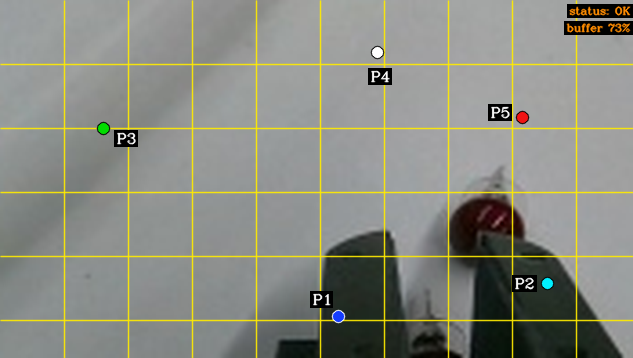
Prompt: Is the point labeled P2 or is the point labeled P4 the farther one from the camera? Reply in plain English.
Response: The point labeled P4.

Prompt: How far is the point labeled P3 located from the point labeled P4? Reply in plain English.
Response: Roughly 5.0 centimetres.

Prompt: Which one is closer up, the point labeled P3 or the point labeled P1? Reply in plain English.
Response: Should be the point labeled P1.

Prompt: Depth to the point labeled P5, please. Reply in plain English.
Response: It's roughly 14.0 centimetres from the lens.

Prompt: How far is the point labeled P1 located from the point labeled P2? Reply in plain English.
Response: They're about 2.3 centimetres apart.

